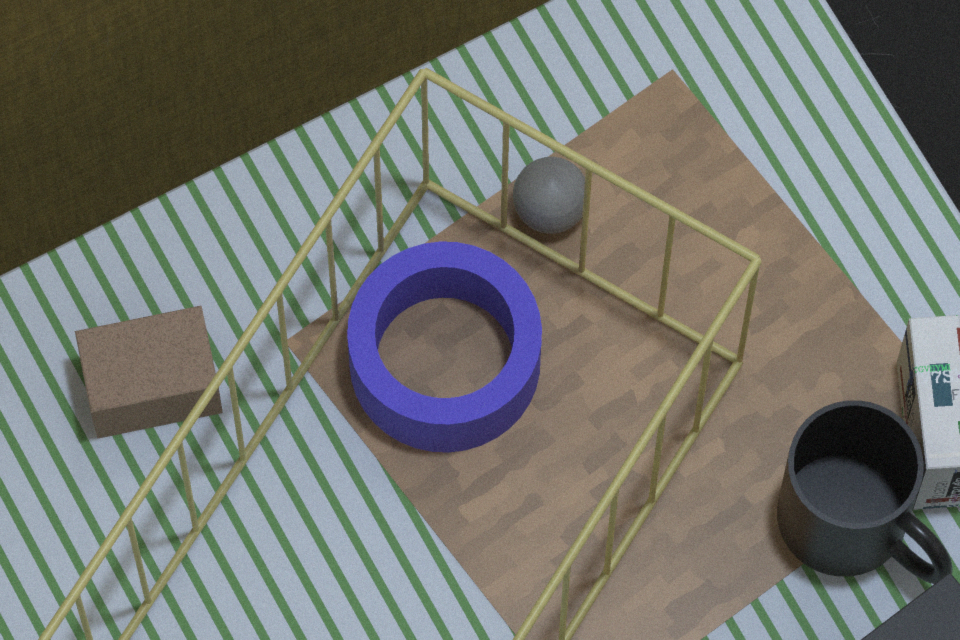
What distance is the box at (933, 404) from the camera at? The depth is 2.30 meters.
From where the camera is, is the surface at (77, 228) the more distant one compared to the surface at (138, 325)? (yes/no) yes
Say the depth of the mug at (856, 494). Depth: 2.36 meters.
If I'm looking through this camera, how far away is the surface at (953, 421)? The camera is 2.30 meters from the surface at (953, 421).
